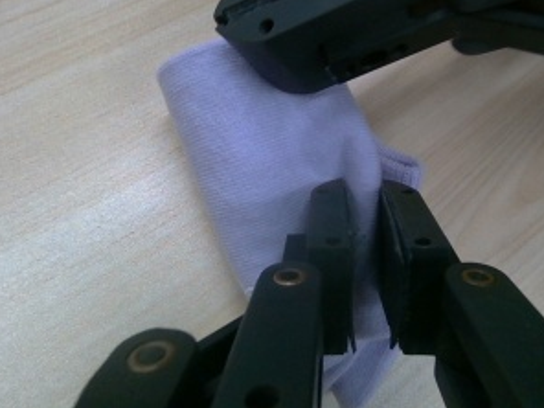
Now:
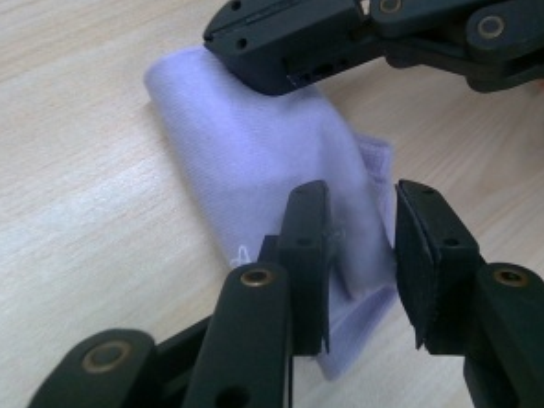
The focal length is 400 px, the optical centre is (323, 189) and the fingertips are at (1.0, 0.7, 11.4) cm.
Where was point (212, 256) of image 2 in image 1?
[225, 276]
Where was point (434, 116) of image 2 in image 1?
[465, 121]
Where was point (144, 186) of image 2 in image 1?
[153, 201]
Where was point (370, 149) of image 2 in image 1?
[398, 169]
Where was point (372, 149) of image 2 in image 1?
[400, 169]
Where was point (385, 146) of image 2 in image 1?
[414, 165]
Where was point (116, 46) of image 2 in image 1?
[125, 53]
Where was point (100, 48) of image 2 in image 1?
[108, 56]
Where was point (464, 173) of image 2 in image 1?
[498, 182]
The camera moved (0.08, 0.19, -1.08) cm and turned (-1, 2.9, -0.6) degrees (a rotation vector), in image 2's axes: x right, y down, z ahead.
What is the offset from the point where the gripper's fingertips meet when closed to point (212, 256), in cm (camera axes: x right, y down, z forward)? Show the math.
Match in image 1: (225, 276)
Lens distortion: small
Corrected for the turn = (225, 276) rotated by (1, -2.9, 0.6) degrees = (203, 269)
Parallax in y = 269 − 256 = 13 px
Pixels from centre = 269 − 189 = 80 px
Depth = (focal length × move down − pixels from centre × move ahead) / parallax = (400 × 0.19 − 80 × (-1.08)) / 13 = (76 − (-86.4)) / 13 = 162.4 / 13 = 12.5 cm
Right of the camera = (x − centre x) × depth / focal length = (212 − 323) × 12.5 / 400 = -3.5 cm
Down from the camera = (y − centre y) × depth / focal length = (256 − 189) × 12.5 / 400 = 2.1 cm
Offset = (right, down, depth) − fingertips = (-3.5, 2.1, 12.5) − (1.0, 0.7, 11.4) = (-4.5, 1.4, 1.1) cm
If I closed now, would that point be between the fingertips? maybe
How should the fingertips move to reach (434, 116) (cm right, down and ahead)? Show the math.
Match in image 1: (465, 121)
Lens distortion: small
Corrected for the turn = (465, 121) rotated by (1, -2.9, 0.6) degrees = (444, 116)
Parallax in x = 444 − 434 = 10 px
Pixels from centre = 444 − 323 = 121 px
Depth = (focal length × move right − pixels from centre × move ahead) / parallax = (400 × 0.08 − 121 × (-1.08)) / 10 = (32 − (-130.68)) / 10 = 162.68 / 10 = 16.3 cm
Right of the camera = (x − centre x) × depth / focal length = (434 − 323) × 16.3 / 400 = 4.5 cm
Down from the camera = (y − centre y) × depth / focal length = (116 − 189) × 16.3 / 400 = -3.0 cm
Offset = (right, down, depth) − fingertips = (4.5, -3.0, 16.3) − (1.0, 0.7, 11.4) = (3.5, -3.7, 4.9) cm
If I closed now, would that point be between the fingertips? no
